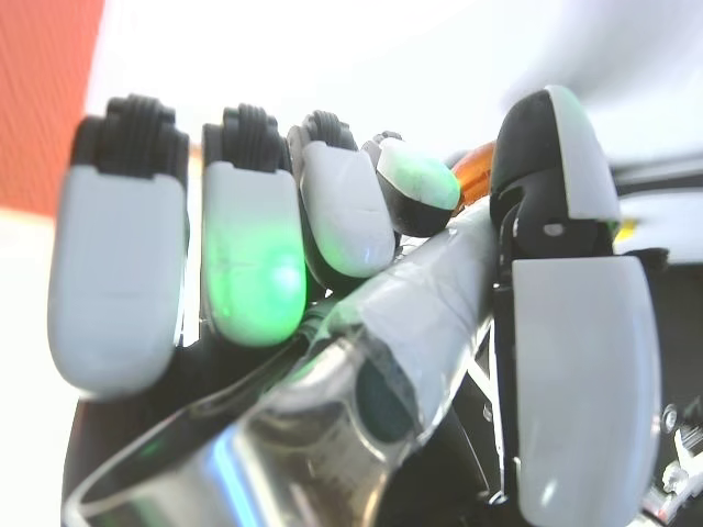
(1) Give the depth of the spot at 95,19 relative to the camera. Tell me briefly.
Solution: Somewhere near 126 mm.
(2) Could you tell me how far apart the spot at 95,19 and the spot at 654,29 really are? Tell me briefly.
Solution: That's roughly 220 mm.
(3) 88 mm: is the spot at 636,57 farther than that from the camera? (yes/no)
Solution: yes
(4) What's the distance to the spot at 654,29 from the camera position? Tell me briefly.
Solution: It's 132 mm away.
